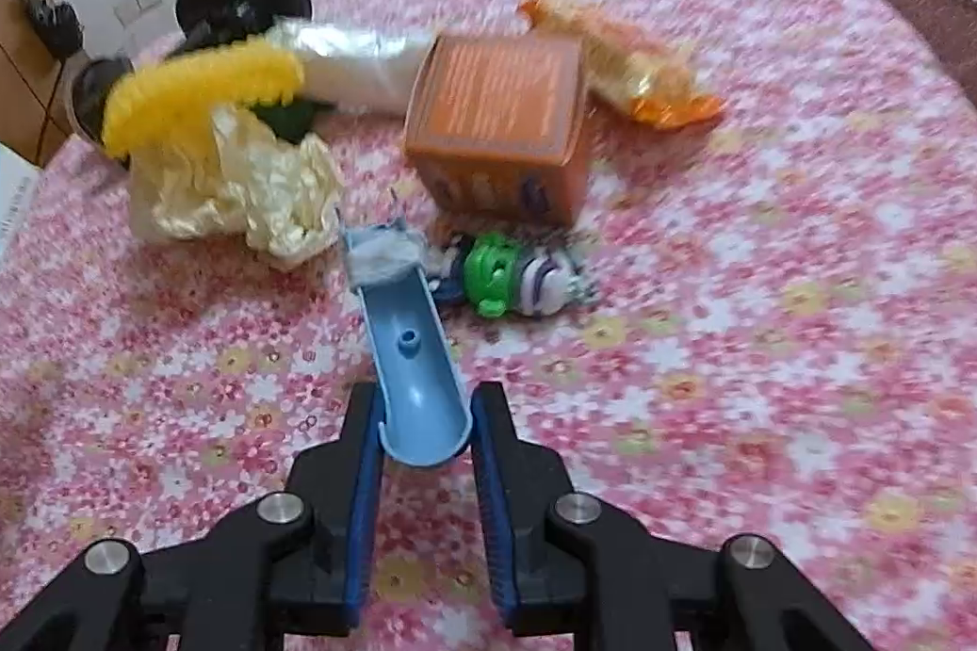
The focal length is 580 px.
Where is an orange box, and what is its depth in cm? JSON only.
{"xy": [496, 132], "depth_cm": 15.6}
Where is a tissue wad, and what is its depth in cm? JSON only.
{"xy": [261, 187], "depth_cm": 19.0}
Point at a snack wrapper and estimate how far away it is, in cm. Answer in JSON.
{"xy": [638, 73], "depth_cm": 18.0}
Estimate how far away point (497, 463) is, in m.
0.09
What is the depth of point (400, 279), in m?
0.14
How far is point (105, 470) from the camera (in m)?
0.17
